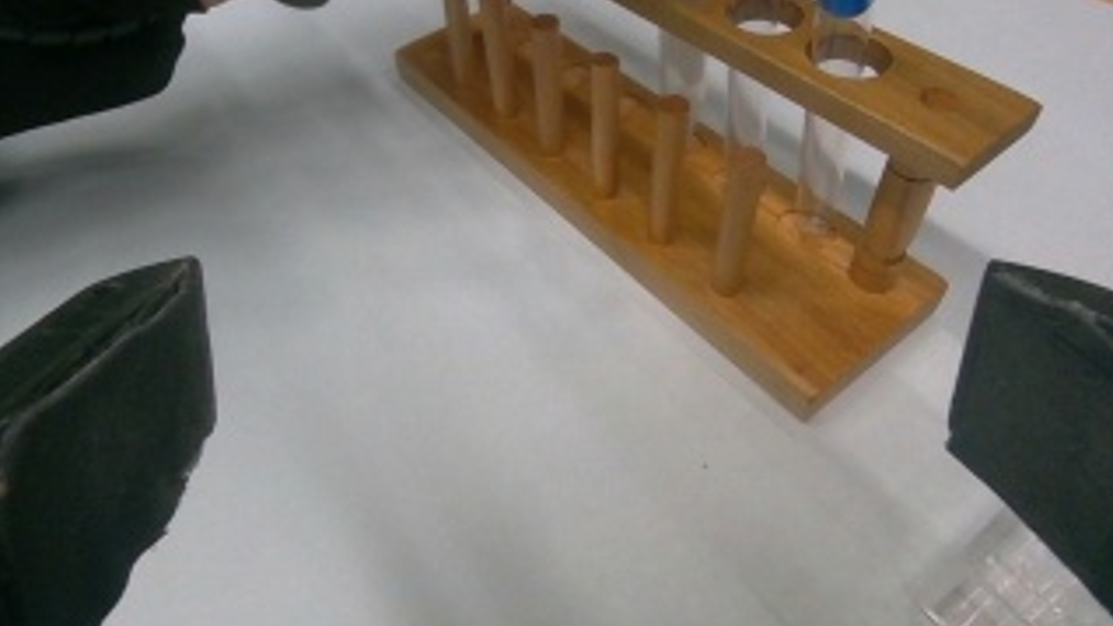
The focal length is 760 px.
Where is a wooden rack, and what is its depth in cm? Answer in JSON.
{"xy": [799, 302], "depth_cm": 24.2}
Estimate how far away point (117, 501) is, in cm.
6.8
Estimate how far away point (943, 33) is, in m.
0.357
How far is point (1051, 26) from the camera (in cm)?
35.4
